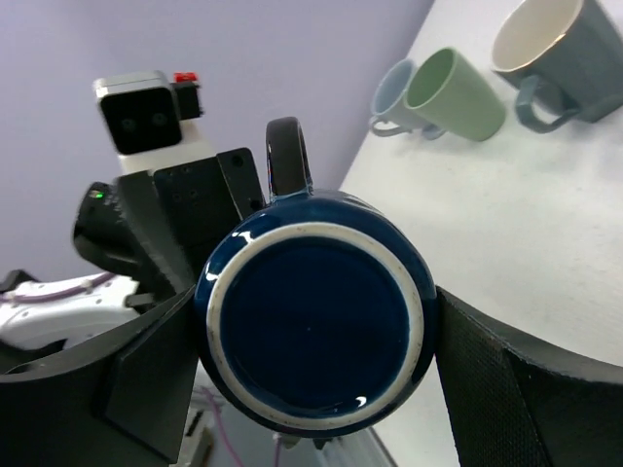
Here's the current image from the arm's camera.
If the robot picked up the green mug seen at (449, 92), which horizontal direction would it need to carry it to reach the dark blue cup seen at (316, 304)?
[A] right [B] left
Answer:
B
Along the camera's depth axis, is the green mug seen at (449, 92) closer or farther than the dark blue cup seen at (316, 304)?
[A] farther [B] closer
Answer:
A
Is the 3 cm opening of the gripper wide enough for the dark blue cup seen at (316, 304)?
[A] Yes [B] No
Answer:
B
